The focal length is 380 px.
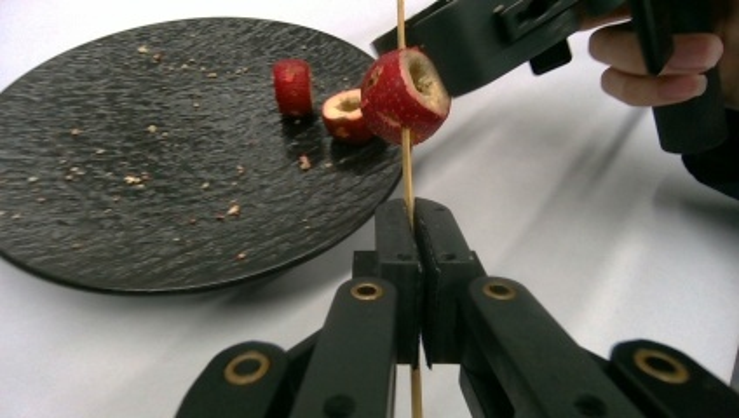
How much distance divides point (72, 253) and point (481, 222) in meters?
0.18

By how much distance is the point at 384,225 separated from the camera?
0.09 meters

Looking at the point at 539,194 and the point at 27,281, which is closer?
the point at 27,281

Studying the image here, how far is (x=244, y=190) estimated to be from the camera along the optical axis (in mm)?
180

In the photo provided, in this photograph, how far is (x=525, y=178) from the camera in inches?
8.51

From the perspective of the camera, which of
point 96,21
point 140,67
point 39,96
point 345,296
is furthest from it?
point 96,21

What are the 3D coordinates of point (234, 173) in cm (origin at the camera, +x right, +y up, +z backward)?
(-6.7, 1.8, -18.7)

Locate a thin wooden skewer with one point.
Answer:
(405, 164)

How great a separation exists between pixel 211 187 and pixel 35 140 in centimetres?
8.6

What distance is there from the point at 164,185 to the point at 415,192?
12.4 cm

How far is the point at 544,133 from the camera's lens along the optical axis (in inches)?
9.60

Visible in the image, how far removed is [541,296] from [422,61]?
11.8cm

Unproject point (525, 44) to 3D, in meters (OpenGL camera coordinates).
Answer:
(0.052, 0.055, -0.126)

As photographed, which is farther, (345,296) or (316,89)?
(316,89)

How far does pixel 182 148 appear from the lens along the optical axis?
0.638 feet

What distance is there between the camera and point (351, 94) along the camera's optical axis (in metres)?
0.20

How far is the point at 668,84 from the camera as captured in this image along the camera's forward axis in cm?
15.1

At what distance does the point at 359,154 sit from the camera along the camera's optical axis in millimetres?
195
